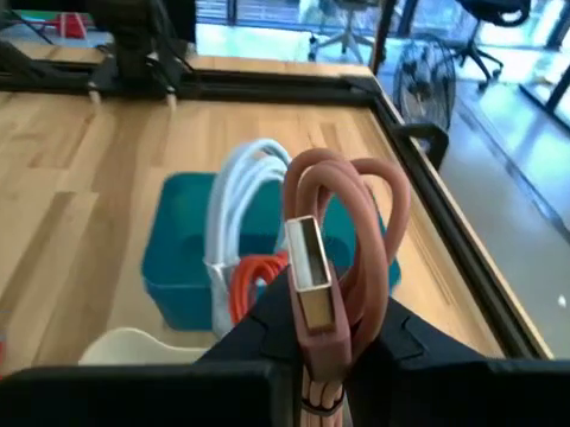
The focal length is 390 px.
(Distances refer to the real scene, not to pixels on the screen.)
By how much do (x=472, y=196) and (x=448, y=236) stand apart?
70.93 inches

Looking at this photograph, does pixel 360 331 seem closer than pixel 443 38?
Yes

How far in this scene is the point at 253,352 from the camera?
60mm

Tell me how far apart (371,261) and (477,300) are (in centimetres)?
33.7

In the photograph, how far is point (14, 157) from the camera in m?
0.444

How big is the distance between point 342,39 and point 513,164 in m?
1.742

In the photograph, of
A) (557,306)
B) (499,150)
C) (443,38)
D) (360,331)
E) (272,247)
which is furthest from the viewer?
(443,38)

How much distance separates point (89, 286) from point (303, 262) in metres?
0.312

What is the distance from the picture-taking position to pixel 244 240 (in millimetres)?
381

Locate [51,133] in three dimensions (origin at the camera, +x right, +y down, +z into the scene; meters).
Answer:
(-0.297, -0.102, 0.486)

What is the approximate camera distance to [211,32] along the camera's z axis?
11.068ft

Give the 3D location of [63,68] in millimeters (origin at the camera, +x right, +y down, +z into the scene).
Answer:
(-344, -226, 593)

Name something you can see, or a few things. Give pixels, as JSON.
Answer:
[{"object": "red cable", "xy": [362, 223]}, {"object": "brown cable", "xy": [328, 254]}]

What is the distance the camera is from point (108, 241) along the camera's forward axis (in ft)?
1.198

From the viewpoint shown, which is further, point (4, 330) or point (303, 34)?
point (303, 34)

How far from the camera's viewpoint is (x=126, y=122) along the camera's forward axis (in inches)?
20.67

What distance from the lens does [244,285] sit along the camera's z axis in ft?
0.756

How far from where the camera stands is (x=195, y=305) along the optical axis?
10.65 inches
